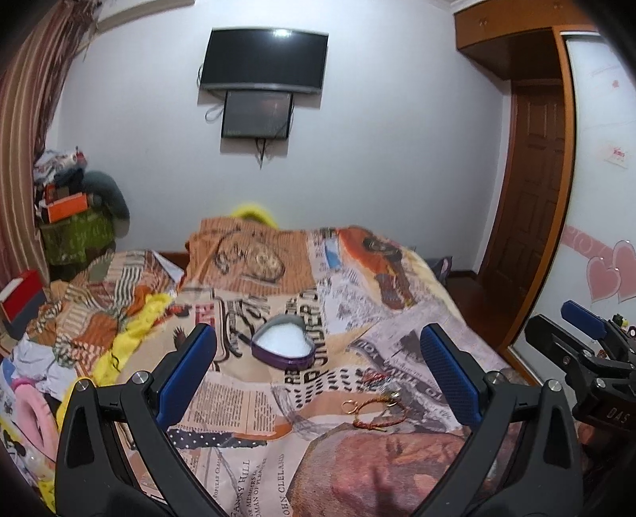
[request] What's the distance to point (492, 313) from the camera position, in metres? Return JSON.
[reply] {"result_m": 1.571}
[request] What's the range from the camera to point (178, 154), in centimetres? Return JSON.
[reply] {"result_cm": 124.7}
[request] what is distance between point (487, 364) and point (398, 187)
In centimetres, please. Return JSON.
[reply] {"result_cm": 148.3}
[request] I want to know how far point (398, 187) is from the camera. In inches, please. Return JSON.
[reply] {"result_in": 64.0}
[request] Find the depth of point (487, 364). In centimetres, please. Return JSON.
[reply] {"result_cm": 33.9}
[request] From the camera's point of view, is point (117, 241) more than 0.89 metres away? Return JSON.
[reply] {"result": true}
